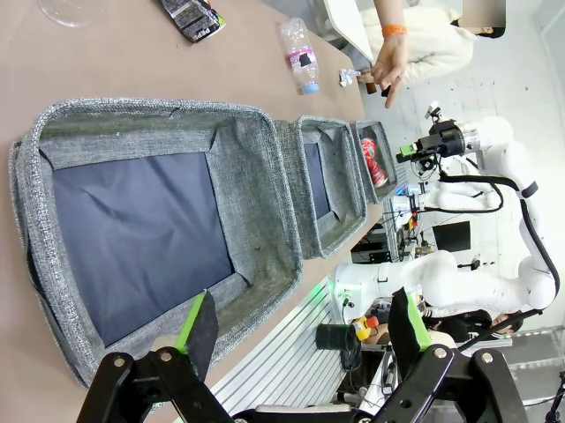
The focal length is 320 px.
what is distance of the point at <58, 218> to the camera
Use metres.
0.220
Where along the depth axis is the point at <531, 374>, counting from the camera (metres)?
2.356
In this picture, how far from the camera is the point at <401, 235> (metres)?
2.211
Looking at this photo, would you say the point at <151, 39> is nearer to the camera than the point at <68, 300>? Write 1 for yes and 0 for no.
0
which one closer to camera, the point at <19, 184> or the point at <230, 71>?
point at <19, 184>
